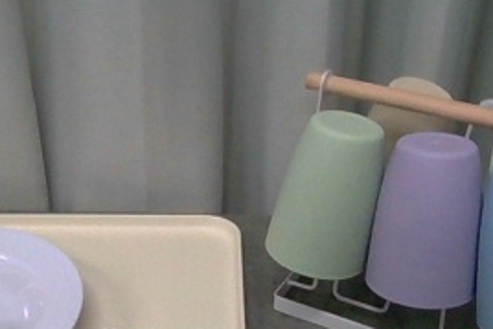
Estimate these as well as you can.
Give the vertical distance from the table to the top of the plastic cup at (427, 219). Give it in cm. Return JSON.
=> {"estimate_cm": 16.7}
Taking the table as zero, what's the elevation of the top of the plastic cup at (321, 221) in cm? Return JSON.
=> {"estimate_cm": 16.7}
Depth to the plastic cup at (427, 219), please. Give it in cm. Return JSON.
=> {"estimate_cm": 48.8}
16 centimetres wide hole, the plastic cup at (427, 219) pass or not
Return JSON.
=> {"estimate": true}
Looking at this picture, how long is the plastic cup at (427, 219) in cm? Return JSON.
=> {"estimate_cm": 12.0}
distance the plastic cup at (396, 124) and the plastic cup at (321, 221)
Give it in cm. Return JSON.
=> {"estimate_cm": 9.4}
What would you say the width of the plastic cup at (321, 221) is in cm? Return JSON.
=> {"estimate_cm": 6.7}
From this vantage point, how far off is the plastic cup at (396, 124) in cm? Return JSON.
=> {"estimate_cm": 54.3}
